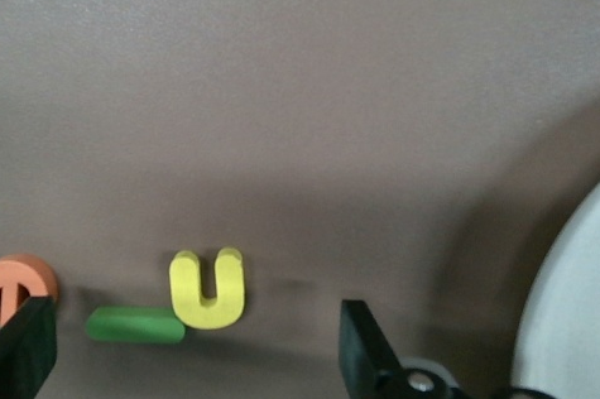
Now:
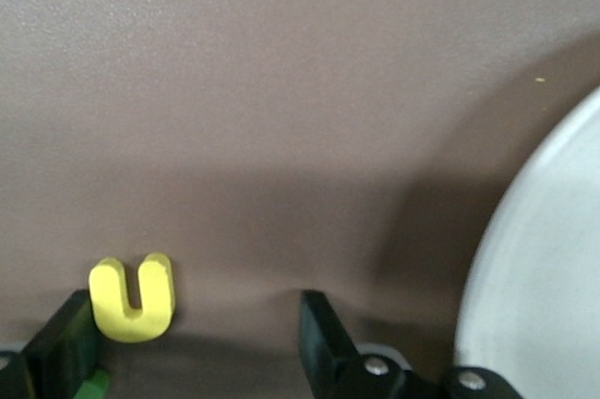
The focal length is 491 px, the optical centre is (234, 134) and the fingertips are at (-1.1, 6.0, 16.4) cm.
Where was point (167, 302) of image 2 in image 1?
[241, 293]
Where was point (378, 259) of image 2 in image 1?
[441, 270]
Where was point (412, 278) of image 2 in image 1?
[473, 291]
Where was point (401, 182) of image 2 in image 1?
[467, 199]
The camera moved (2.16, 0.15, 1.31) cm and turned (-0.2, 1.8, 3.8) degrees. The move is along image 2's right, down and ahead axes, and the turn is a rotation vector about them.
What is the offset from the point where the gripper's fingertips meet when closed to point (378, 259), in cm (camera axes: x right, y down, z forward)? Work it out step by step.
In image 1: (441, 270)
Lens distortion: small
Without the rotation = (441, 270) rotated by (0.2, -1.8, -3.8) degrees = (431, 253)
Shift in x = 431 - 378 = 53 px
Pixels from centre = 431 - 234 = 197 px
Depth = (focal length · move right - pixels from centre · move ahead) / shift = (491 · 2.16 - 197 · 1.31) / 53 = (1060.56 - 258.07) / 53 = 802.49 / 53 = 15.1 cm
Right of the camera = (x - centre x) · depth / focal length = (378 - 234) · 15.1 / 491 = 4.4 cm
Down from the camera = (y - centre y) · depth / focal length = (259 - 134) · 15.1 / 491 = 3.8 cm
From the fingertips = (right, down, depth) - fingertips = (4.4, 3.8, 15.1) - (-1.1, 6.0, 16.4) = (5.5, -2.2, -1.3) cm
Would closing now pinch that exact spot? no
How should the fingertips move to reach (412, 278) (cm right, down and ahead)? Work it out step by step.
In image 1: (473, 291)
Lens distortion: small
Without the rotation = (473, 291) rotated by (0.2, -1.8, -3.8) degrees = (464, 271)
Shift in x = 464 - 412 = 52 px
Pixels from centre = 464 - 234 = 230 px
Depth = (focal length · move right - pixels from centre · move ahead) / shift = (491 · 2.16 - 230 · 1.31) / 52 = (1060.56 - 301.3) / 52 = 759.26 / 52 = 14.6 cm
Right of the camera = (x - centre x) · depth / focal length = (412 - 234) · 14.6 / 491 = 5.3 cm
Down from the camera = (y - centre y) · depth / focal length = (278 - 134) · 14.6 / 491 = 4.3 cm
From the fingertips = (right, down, depth) - fingertips = (5.3, 4.3, 14.6) - (-1.1, 6.0, 16.4) = (6.4, -1.7, -1.8) cm
Would closing now pinch that exact spot? no
